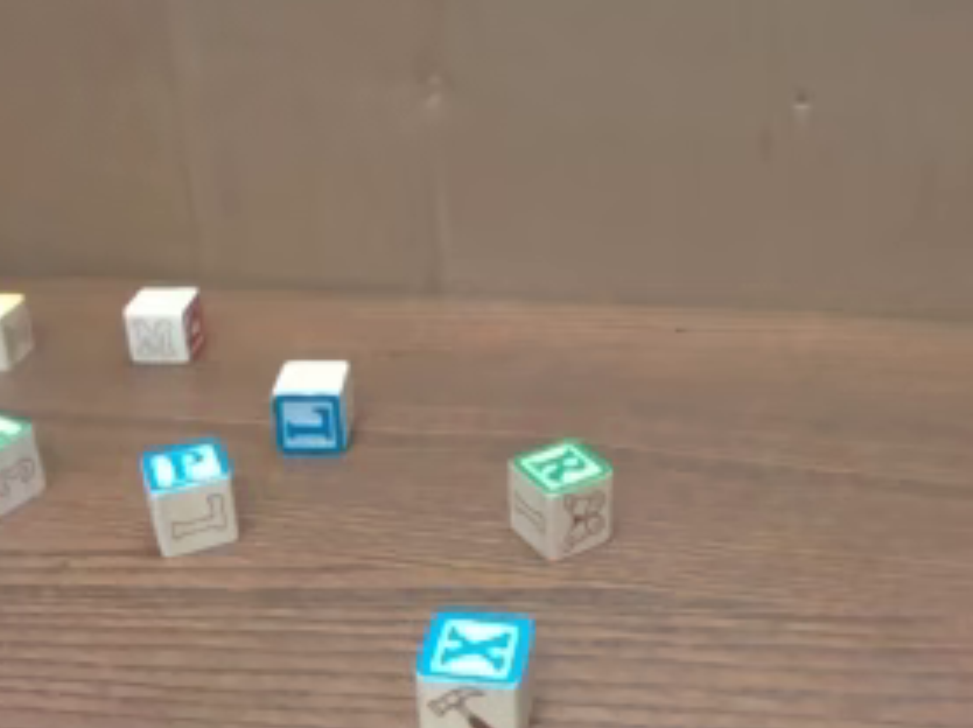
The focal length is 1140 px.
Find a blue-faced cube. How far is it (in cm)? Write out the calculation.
Location: (474, 666)
Edges: (418, 686), (526, 686)
Size in pixels = 526 - 418 = 108 px
Physical size ≈ 3.1 cm
Distance = focal length * physical size / size in pixels = 1140 * 3.1 / 108 = 32.7 cm
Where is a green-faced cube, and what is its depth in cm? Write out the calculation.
Location: (558, 474)
Edges: (556, 442), (566, 554)
Size in pixels = sqrt((566 - 556)^2 + (554 - 442)^2) = 112 px
Physical size ≈ 4.1 cm
Distance = focal length * physical size / size in pixels = 1140 * 4.1 / 112 = 41.7 cm
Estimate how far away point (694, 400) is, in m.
0.527
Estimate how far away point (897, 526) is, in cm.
43.3
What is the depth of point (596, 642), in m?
0.378
